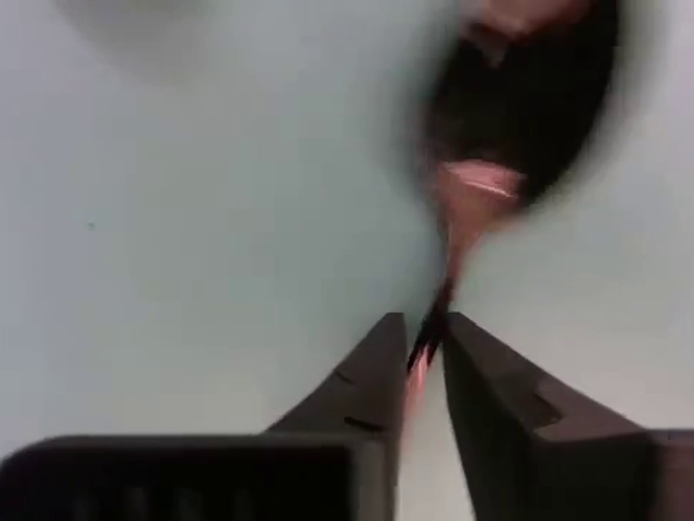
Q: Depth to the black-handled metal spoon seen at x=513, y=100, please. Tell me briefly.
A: Approximately 8.0 cm.
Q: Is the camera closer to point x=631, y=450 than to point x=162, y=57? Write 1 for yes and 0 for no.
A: 1
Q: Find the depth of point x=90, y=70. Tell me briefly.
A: Looks like 8.4 cm.
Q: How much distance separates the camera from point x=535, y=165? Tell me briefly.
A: Depth: 8.2 cm.
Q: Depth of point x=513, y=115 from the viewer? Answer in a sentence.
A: It's about 8.0 cm away.
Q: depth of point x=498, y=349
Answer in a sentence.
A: It's about 8.4 cm away.
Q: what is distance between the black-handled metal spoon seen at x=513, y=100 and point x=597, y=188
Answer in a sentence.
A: I get 2.3 cm.
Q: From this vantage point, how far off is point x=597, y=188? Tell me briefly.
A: 8.3 cm.
